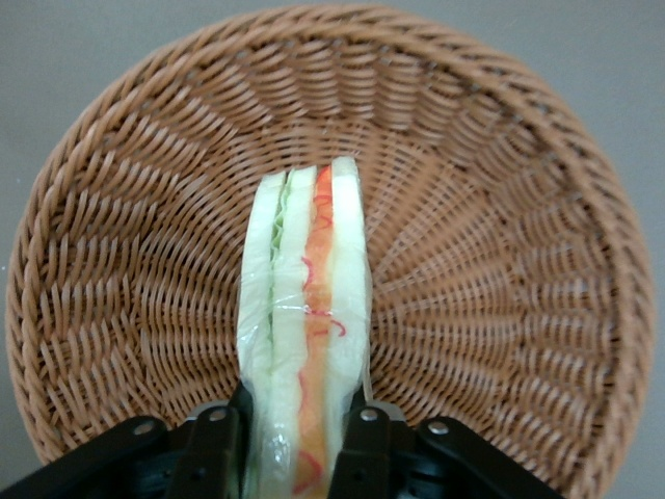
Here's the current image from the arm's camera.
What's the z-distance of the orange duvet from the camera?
I can't answer that: there isn't an orange duvet in the photo.
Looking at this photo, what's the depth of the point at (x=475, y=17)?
8.7 inches
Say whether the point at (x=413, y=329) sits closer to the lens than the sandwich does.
no
